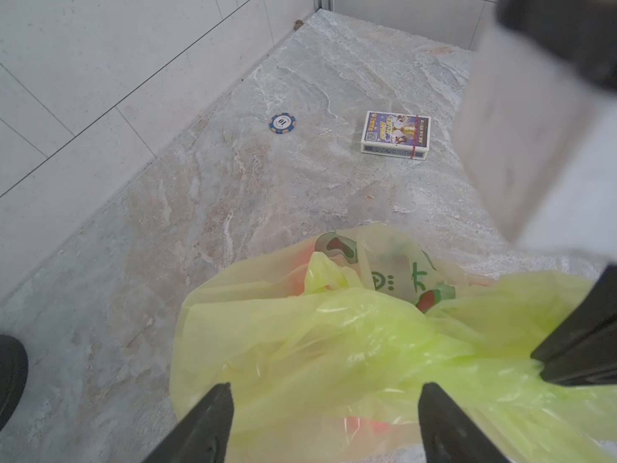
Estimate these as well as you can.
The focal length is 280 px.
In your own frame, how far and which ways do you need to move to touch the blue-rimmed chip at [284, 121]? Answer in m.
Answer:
left: 0.065 m, up: 0.032 m, forward: 0.379 m
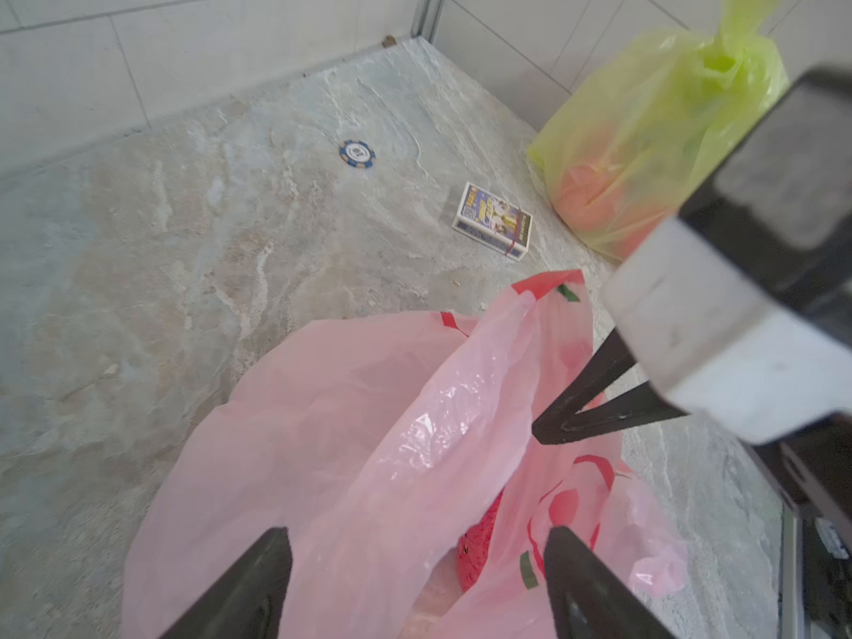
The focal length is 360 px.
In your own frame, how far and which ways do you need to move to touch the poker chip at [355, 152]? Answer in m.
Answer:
left: 0.074 m, up: 0.077 m, forward: 0.378 m
